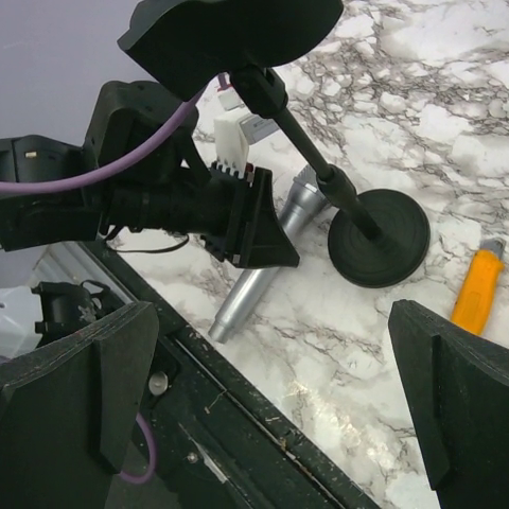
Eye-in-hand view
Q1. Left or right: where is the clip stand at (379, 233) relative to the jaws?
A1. In the photo, the clip stand at (379, 233) is found to the right of the gripper.

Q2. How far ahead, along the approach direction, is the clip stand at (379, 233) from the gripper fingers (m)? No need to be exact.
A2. The remaining forward travel before the fingers are even with the clip stand at (379, 233) is 0.22 m.

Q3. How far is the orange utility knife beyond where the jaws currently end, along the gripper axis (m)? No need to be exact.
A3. Along where the gripper points, the separation between its tips and the orange utility knife is 0.13 m.

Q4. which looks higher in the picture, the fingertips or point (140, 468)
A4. The fingertips are higher in the picture.

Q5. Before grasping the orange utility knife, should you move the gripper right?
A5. Yep.

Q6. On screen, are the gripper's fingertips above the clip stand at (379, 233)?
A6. Nope.

